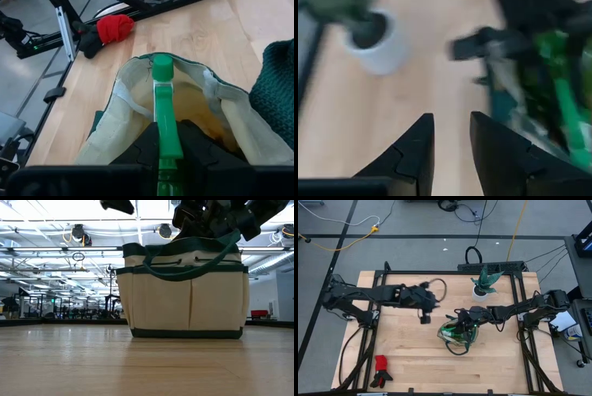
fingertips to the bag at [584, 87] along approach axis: 10.6 cm
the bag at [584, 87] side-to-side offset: 12.6 cm right
